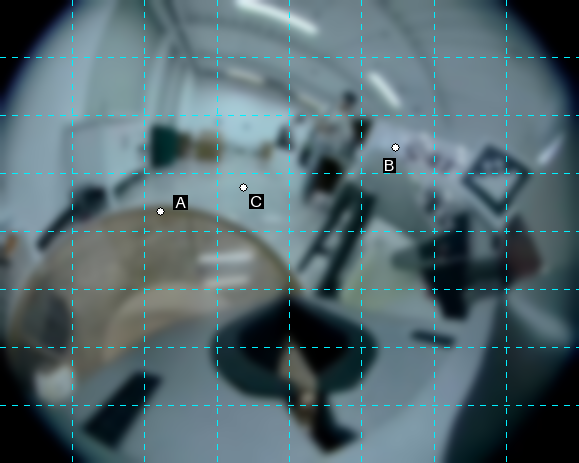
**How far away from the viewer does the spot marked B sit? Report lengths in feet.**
Close to 10.9 feet.

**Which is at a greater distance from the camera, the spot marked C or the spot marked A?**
The more distant is the spot marked C.

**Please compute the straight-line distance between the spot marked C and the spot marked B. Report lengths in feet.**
My estimate is 15.8 feet.

